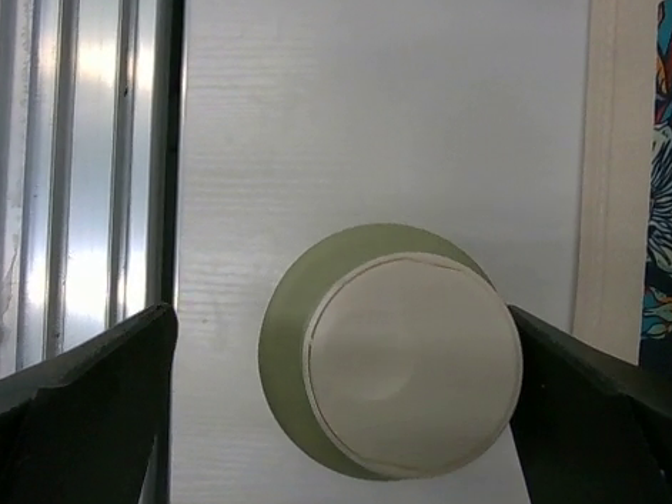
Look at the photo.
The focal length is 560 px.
[request] So is point <560, 72> further from the camera than 14 centimeters, would you say? Reply YES or NO.
[reply] YES
[request] Quick one: depth of point <228, 454>?
[reply] roughly 26.8 centimeters
[request] How much distance separates the camera from point <562, 420>?
[reply] roughly 10.4 centimeters
[request] How far does point <39, 153> lie from the point of view of this shot?
[reply] roughly 27.1 centimeters
[request] how far between point <560, 72> and point <562, 420>
[reply] roughly 22.1 centimeters
[request] What's the straight distance from point <326, 220> over to point <283, 499>?
[reply] roughly 13.5 centimeters
[request] what is distance between point <228, 454> and point <39, 153>
[reply] roughly 17.3 centimeters
[request] Where along the depth axis is point <326, 220>, counting from the camera?
[reply] roughly 27.2 centimeters
